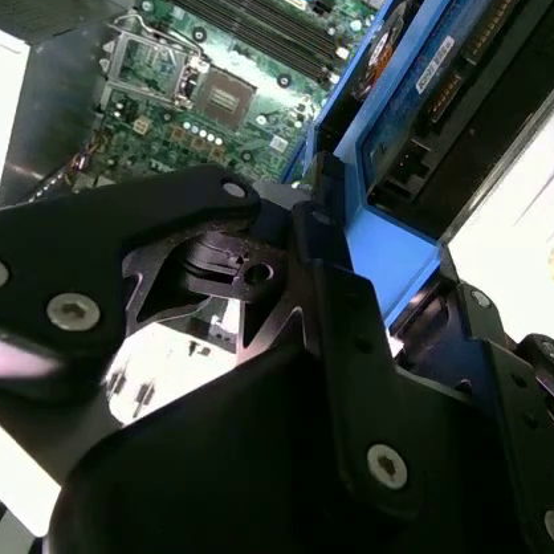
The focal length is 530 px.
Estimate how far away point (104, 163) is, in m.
0.47
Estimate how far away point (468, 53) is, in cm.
12.5
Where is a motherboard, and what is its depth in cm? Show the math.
Pixel: (223, 65)
Opposite edges: (117, 35), (299, 140)
Apparent size = √((299 − 117)² + (140 − 35)²) = 210 px
Real size ≈ 16.2 cm
Depth = focal length × real size ÷ apparent size = 530 × 16.2 ÷ 210 = 40.9 cm
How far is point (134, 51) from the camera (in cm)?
41.8
